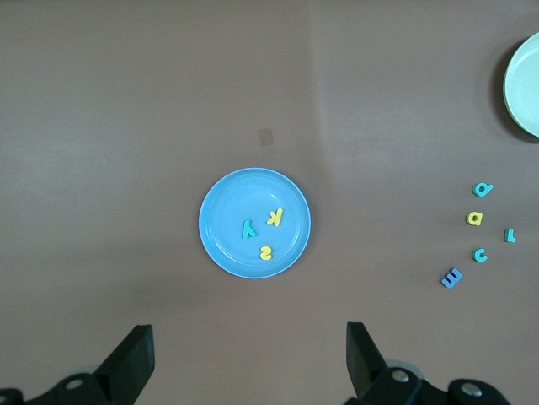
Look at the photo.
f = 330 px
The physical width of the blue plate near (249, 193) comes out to 7.8 inches.
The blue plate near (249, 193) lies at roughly 23.4 inches from the camera.
